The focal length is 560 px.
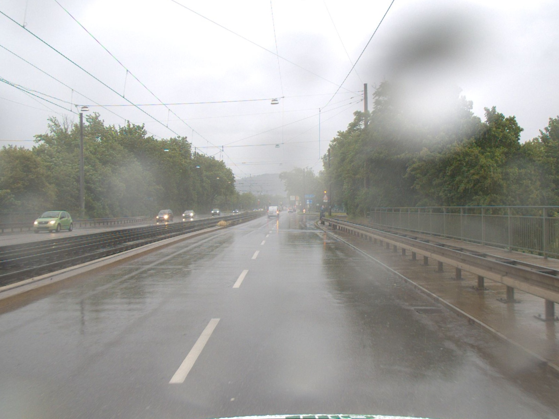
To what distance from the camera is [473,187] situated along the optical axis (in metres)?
34.5

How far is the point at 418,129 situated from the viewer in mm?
39415

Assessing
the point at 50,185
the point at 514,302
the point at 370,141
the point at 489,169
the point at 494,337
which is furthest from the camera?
the point at 50,185

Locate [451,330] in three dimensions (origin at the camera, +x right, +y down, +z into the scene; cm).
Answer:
(219, 146, 709)

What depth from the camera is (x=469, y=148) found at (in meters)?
35.3

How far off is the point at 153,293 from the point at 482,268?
18.6 feet

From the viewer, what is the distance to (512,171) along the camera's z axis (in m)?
36.2

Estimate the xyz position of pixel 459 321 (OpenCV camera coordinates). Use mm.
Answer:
(2444, 1445, 7562)

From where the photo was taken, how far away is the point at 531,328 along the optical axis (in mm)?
6688

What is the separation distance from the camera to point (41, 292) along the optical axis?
34.0ft

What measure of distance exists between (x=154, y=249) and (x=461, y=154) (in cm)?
2306

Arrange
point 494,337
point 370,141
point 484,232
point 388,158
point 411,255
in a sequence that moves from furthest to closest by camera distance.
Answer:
point 370,141 → point 388,158 → point 484,232 → point 411,255 → point 494,337

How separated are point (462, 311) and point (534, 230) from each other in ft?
27.5

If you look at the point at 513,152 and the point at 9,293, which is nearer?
the point at 9,293

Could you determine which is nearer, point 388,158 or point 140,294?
point 140,294

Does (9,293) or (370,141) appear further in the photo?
(370,141)

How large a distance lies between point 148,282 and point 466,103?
3664 centimetres

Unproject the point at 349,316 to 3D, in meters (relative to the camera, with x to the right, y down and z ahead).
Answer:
(0.99, 1.44, 7.91)

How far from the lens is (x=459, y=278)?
11241 mm

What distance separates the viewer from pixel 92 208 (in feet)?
226

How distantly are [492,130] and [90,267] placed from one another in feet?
103

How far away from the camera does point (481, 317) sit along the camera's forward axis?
7617mm

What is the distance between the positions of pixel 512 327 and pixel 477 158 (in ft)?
101
